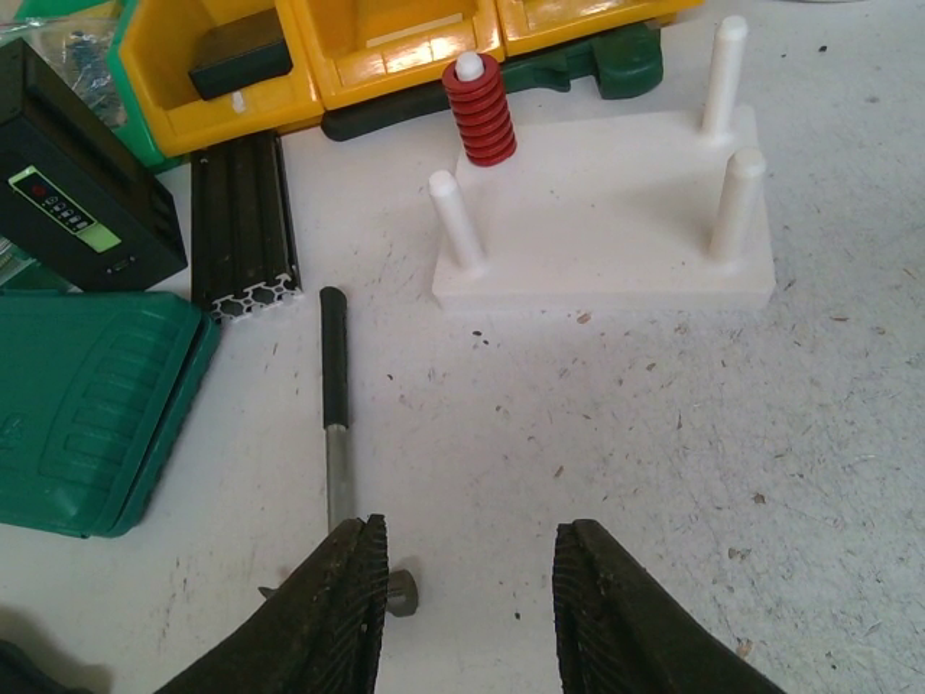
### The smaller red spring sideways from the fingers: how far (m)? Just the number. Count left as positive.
-0.001

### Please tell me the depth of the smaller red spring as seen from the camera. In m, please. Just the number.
0.281

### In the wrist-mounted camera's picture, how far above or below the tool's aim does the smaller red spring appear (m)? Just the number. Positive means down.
-0.065

